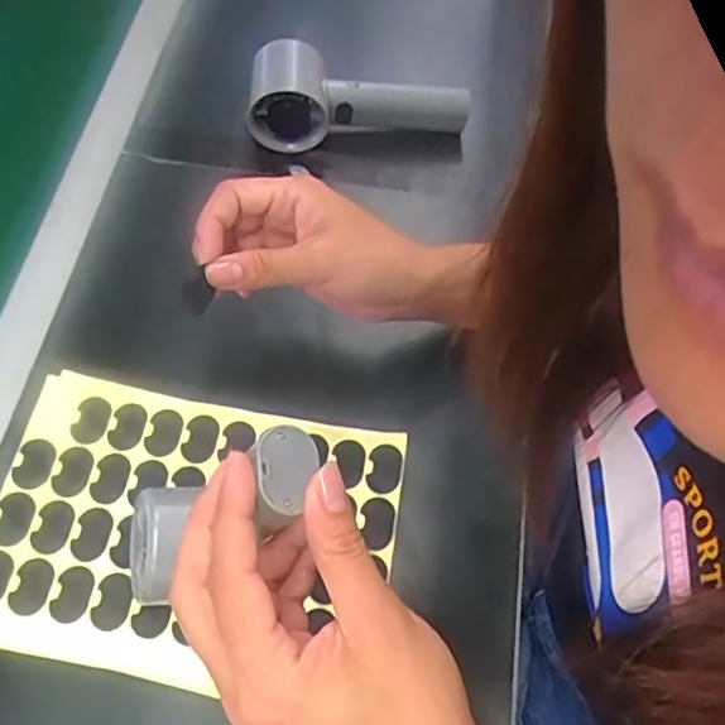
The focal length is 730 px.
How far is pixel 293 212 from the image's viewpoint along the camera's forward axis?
374 mm

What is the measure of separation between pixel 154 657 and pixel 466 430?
0.211 metres

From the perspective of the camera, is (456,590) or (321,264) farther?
(456,590)

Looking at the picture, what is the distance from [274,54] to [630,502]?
0.404 metres

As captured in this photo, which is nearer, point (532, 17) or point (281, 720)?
point (281, 720)

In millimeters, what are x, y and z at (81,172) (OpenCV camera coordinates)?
(-193, -131, 500)

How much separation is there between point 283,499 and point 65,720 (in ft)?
0.667

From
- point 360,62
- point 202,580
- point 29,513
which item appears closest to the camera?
point 202,580

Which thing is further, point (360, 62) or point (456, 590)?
point (360, 62)

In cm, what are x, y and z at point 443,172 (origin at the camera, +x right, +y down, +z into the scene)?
(6.0, -14.0, 53.6)

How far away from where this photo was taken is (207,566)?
25.8 centimetres

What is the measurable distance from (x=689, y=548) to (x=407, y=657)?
0.114 m

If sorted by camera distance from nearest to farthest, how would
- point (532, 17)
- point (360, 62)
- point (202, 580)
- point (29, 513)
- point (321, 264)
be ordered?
point (202, 580) < point (321, 264) < point (29, 513) < point (532, 17) < point (360, 62)

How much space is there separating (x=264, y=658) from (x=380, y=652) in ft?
0.123

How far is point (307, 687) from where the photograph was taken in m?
0.229

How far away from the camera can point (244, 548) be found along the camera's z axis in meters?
0.242

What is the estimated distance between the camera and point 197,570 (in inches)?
10.14

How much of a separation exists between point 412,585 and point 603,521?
13.5 cm

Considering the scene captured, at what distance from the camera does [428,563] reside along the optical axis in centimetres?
42.2

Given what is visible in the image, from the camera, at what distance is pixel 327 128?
52.6 cm

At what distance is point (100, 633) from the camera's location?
1.236 ft

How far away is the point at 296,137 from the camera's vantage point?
53.4 centimetres

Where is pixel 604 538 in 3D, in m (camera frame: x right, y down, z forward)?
(0.107, 0.078, 0.321)
